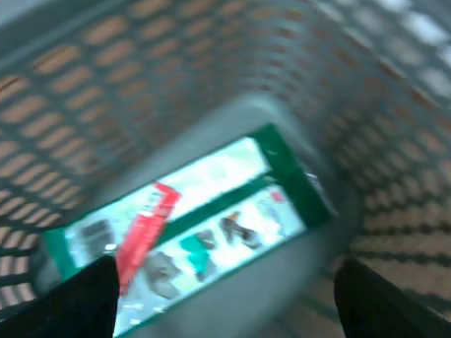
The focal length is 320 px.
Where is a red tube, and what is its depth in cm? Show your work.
Position in the image: (142, 229)
Edge pixels: (127, 230), (153, 245)
Size in pixels = sqrt((153 - 127)^2 + (245 - 230)^2) = 30 px
Physical size ≈ 3.3 cm
Depth = focal length * physical size / size in pixels = 320 * 3.3 / 30 = 35.2 cm
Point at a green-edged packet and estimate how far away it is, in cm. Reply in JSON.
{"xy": [232, 210], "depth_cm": 37.1}
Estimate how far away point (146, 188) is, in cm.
37.4
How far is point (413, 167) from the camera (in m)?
0.297
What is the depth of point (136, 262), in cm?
34.7
